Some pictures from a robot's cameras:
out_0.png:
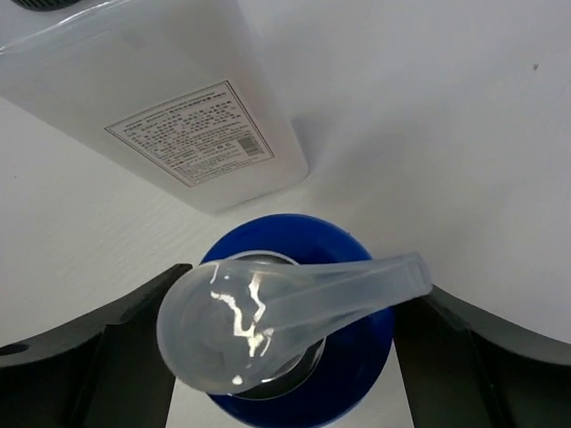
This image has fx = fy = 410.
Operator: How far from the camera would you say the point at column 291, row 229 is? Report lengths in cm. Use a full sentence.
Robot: The point at column 291, row 229 is at a depth of 10.8 cm.
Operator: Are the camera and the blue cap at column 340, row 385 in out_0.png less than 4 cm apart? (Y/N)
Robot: N
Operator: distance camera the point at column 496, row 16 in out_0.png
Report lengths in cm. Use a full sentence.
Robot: The estimated depth of the point at column 496, row 16 in out_0.png from the camera is 24.8 cm.
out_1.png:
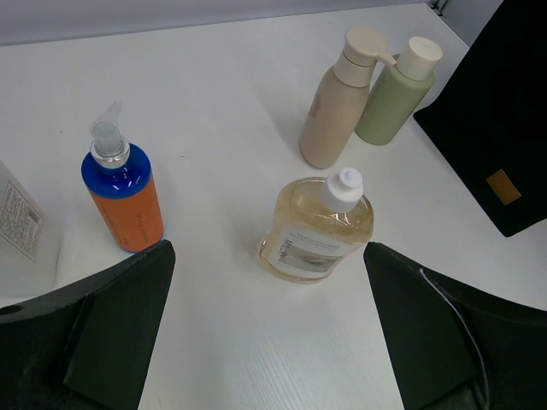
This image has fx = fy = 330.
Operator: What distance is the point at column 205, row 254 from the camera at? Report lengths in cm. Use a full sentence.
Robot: The point at column 205, row 254 sits 39.5 cm from the camera.
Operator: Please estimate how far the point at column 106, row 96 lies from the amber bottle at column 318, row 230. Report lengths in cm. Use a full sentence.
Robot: The segment joining the point at column 106, row 96 and the amber bottle at column 318, row 230 has a length of 38.8 cm.
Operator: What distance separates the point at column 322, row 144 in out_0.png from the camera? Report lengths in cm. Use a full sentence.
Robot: The photo places the point at column 322, row 144 in out_0.png at a depth of 25.1 cm.
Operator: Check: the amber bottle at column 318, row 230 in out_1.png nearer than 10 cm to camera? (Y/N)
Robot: N
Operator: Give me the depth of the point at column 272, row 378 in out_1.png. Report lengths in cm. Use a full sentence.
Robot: The z-distance from the camera to the point at column 272, row 378 in out_1.png is 34.3 cm.
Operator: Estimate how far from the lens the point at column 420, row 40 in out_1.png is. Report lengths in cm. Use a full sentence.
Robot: The point at column 420, row 40 in out_1.png is at a depth of 42.7 cm.
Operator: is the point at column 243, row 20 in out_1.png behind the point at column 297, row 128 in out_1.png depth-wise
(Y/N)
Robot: Y
